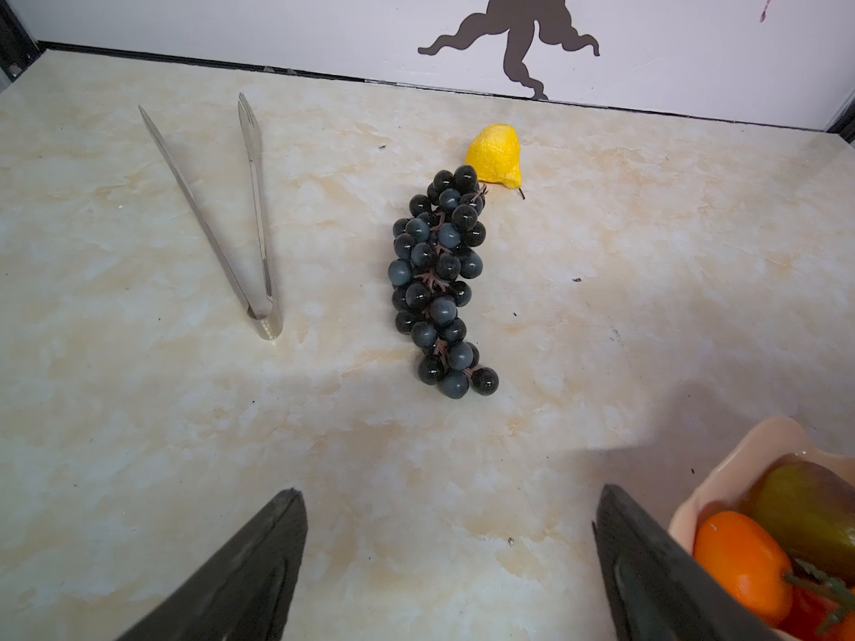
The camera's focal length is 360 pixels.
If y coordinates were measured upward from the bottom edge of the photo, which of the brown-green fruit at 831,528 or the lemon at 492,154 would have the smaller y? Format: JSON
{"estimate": "the brown-green fruit"}
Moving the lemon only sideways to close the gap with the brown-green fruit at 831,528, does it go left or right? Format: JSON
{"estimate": "right"}
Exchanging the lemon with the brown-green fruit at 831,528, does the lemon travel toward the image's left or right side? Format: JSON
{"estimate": "right"}
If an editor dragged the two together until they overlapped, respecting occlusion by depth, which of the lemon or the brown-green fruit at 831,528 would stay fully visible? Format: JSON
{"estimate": "the brown-green fruit"}
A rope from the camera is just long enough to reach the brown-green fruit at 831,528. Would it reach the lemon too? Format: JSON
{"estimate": "no"}
